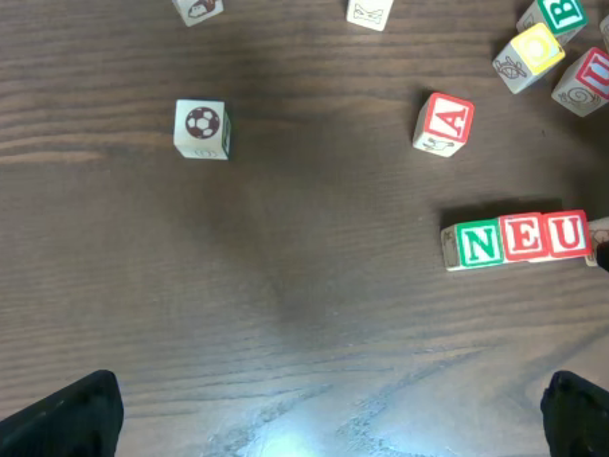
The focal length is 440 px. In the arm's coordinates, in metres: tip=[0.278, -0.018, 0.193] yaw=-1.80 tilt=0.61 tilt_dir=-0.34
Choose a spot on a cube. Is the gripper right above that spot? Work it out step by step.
Cube: at (533, 53)
Going straight down, the gripper lands at: (301, 338)
Error right in the picture ≈ 0.154 m
Error up in the picture ≈ 0.195 m
Picture right, in the arm's axes = (cos(yaw), sin(yaw)) = (cos(-1.80), sin(-1.80)) = (-0.227, -0.974)
Picture up, in the arm's axes = (-sin(yaw), cos(yaw)) = (0.974, -0.227)
Move = error right · picture right + error up · picture up = 0.154 · (-0.227, -0.974) + 0.195 · (0.974, -0.227) = (0.155, -0.194) m
Target = tip + move = (0.278, -0.018) + (0.155, -0.194) = (0.433, -0.212) m
Length of the move = √(0.155² + (-0.194)²) = 0.248 m
Lined up (within 0.02 m)? 0.248 ≥ 0.02, so no
